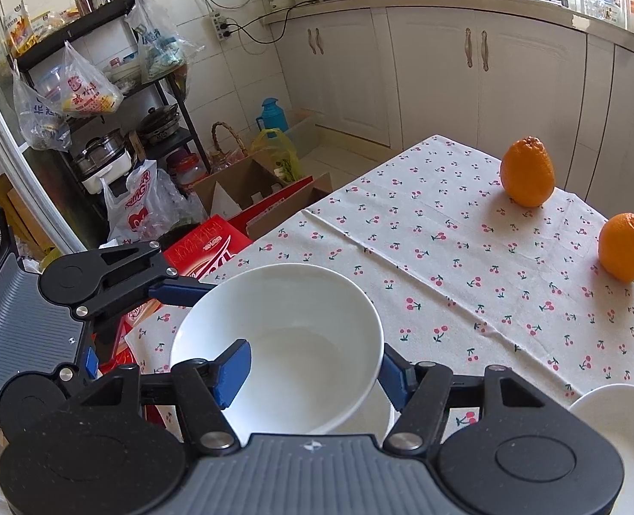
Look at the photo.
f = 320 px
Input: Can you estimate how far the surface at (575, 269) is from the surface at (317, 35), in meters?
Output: It's about 1.523 m.
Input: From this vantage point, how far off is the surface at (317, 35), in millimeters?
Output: About 1295 mm.
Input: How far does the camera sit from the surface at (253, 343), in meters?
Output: About 0.171 m.
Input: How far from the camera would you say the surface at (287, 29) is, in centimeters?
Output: Close to 140.7 cm.
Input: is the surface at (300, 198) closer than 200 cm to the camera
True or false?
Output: true
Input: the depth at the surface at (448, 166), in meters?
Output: Roughly 0.460 m.
